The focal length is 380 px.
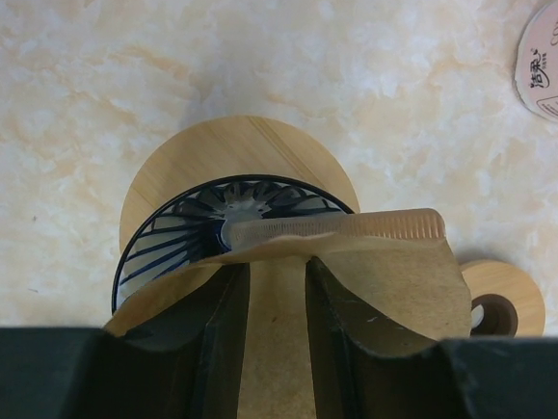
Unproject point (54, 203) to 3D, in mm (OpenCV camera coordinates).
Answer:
(-184, -5, 303)

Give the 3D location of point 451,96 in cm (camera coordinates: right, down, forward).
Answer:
(15.5, -10.1, 34.0)

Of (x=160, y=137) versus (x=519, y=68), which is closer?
(x=160, y=137)

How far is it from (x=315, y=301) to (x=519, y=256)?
1.140ft

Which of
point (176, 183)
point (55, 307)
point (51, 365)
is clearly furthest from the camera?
point (55, 307)

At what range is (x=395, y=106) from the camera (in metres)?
0.333

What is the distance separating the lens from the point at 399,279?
130 mm

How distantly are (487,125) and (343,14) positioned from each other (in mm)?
165

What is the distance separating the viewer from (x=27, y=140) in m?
0.294

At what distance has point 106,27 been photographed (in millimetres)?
293

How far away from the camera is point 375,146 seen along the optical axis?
0.335 meters

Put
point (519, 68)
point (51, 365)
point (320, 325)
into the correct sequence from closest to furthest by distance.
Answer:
point (51, 365) < point (320, 325) < point (519, 68)

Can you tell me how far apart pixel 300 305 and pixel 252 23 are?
24.9cm

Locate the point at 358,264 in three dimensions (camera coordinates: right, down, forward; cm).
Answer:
(2.8, 2.0, 13.5)

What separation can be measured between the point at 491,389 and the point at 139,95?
320 mm

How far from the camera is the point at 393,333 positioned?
0.244 feet

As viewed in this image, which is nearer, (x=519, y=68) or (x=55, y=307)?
(x=55, y=307)

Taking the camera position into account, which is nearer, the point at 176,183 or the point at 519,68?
the point at 176,183

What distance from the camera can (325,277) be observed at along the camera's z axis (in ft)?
0.376

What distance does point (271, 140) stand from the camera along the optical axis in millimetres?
181

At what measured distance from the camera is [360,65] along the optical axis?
325mm

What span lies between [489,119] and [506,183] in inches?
2.47

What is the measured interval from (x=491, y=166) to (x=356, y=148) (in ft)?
0.435
